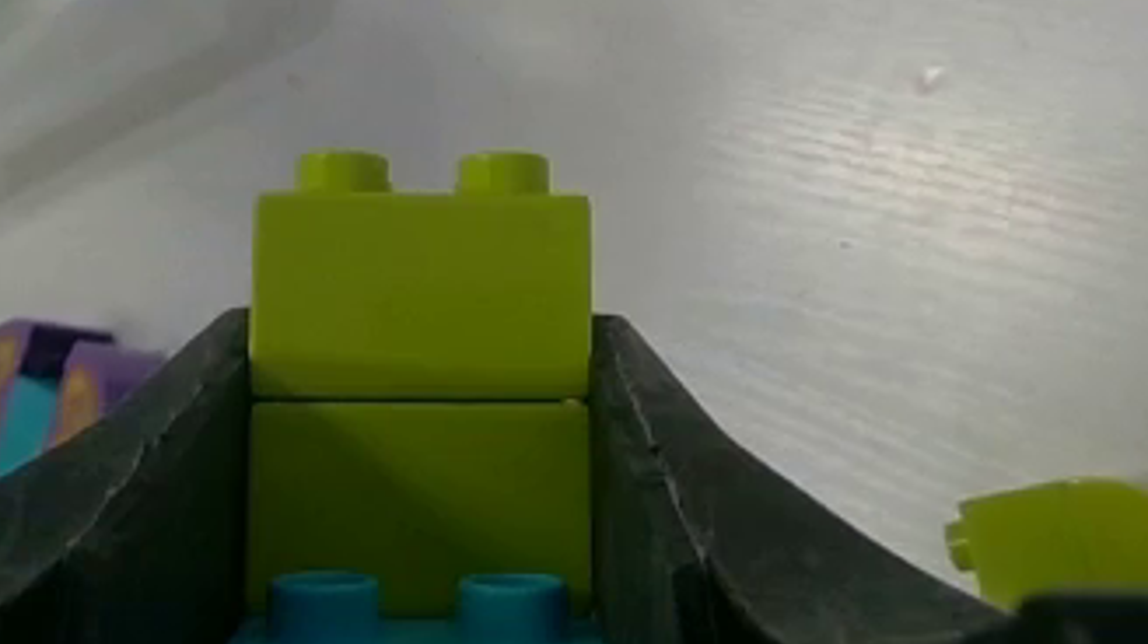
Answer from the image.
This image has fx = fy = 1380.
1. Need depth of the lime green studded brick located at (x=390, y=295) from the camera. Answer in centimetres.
roughly 12.7 cm
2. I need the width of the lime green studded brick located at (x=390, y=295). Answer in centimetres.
roughly 1.9 cm
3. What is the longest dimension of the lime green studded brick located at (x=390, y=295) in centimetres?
roughly 3.1 cm
